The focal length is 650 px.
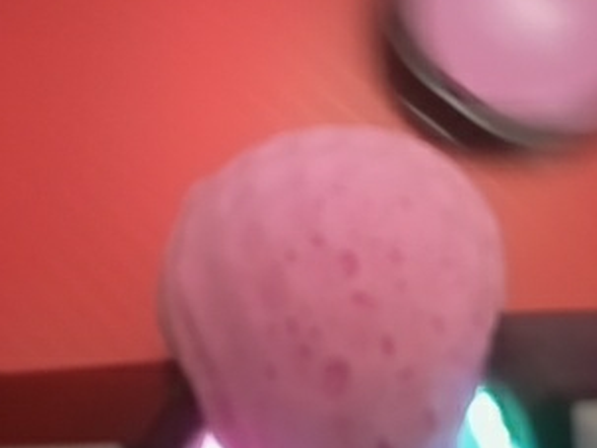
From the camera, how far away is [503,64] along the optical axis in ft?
0.530

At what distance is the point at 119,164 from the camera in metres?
0.195

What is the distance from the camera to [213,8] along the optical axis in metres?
0.194

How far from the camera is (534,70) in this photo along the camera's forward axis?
0.529 feet

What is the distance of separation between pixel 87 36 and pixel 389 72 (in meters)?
0.091

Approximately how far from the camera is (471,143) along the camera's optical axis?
18.7 centimetres

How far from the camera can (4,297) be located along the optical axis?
196 millimetres

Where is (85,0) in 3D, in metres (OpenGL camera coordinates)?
(-0.065, 0.067, -0.195)

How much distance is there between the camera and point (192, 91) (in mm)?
195

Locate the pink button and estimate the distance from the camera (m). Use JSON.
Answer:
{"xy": [542, 2], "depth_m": 0.159}

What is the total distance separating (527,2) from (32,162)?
0.147 m

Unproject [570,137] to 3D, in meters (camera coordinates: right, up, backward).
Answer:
(0.078, 0.024, -0.179)

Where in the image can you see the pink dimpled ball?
(335, 356)

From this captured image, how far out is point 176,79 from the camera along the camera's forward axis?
0.195 m
